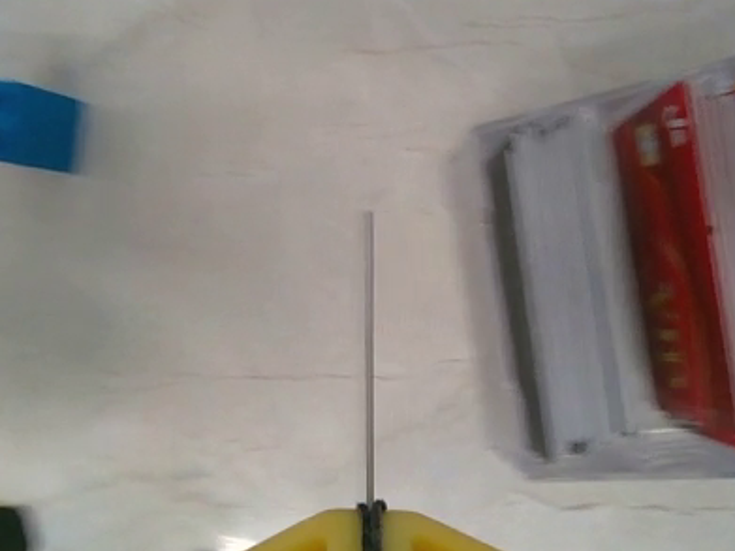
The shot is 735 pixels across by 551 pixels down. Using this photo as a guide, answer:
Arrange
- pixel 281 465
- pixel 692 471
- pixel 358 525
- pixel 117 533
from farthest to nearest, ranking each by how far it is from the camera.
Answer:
pixel 117 533 > pixel 281 465 > pixel 692 471 > pixel 358 525

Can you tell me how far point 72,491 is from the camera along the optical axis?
0.319 meters

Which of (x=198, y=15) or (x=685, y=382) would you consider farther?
(x=198, y=15)

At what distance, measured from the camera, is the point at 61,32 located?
1.054 ft

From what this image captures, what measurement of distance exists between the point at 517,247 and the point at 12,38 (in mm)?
253

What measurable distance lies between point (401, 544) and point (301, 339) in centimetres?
20.5

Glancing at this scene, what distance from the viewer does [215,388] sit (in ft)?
0.969

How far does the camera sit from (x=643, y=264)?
21.0 cm

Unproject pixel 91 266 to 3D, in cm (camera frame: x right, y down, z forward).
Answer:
(-11.9, -0.4, 31.6)

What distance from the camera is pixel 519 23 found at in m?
0.255

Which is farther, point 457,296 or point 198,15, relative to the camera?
point 198,15

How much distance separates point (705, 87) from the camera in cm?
17.5

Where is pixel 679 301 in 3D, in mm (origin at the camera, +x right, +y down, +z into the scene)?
(81, 7, 192)

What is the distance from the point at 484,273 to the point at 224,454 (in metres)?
0.126

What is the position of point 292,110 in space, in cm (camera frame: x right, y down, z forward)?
(-2.9, -6.4, 28.4)

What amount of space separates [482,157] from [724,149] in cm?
10.0

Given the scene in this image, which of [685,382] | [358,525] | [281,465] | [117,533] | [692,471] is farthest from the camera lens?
[117,533]

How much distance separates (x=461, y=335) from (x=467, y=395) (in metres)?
0.021

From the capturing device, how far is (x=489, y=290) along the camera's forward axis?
259mm

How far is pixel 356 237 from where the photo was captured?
275 mm

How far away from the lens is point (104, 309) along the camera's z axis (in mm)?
314

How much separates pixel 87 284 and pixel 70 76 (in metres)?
0.092

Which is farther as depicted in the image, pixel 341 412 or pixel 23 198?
pixel 23 198
